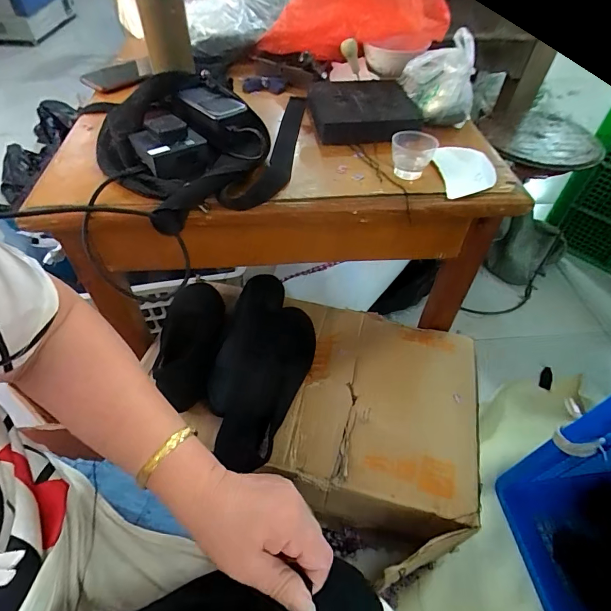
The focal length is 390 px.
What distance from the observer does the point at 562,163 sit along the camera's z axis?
2.880 ft

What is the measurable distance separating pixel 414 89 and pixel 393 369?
1.425ft

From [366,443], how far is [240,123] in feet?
1.552

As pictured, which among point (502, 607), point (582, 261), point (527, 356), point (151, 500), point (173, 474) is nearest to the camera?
point (173, 474)

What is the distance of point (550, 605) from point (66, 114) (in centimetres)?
205.0

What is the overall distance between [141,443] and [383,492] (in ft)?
1.212

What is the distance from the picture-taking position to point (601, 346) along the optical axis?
3.514ft

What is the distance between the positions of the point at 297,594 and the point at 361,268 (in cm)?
75.3

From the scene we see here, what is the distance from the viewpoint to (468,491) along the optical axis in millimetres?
526

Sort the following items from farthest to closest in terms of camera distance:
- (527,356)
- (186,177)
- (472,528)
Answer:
(527,356) > (472,528) > (186,177)

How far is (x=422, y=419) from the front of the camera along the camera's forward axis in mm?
585

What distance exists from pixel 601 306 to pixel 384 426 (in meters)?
0.970

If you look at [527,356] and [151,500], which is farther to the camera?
[527,356]

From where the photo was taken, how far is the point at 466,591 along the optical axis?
27.82 inches

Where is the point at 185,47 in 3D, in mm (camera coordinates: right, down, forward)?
(-188, -403, 606)

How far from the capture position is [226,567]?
0.922 ft

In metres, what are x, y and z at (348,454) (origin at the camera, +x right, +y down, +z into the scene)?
(0.062, 0.217, 0.564)

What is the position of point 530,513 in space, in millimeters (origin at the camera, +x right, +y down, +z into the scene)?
(444, 409, 765)

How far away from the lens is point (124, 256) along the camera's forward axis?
0.512m

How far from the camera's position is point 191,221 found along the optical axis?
46.1 centimetres

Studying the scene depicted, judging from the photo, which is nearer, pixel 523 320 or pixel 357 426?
pixel 357 426

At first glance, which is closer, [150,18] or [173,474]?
[173,474]

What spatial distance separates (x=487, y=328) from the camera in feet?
3.515
